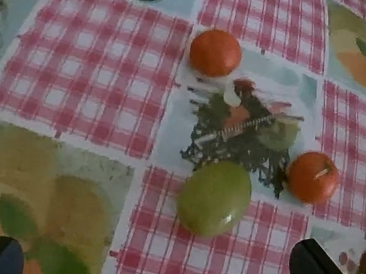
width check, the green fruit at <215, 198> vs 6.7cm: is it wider no
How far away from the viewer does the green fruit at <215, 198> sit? Looking through the camera, the green fruit at <215, 198> is about 17.0cm away.
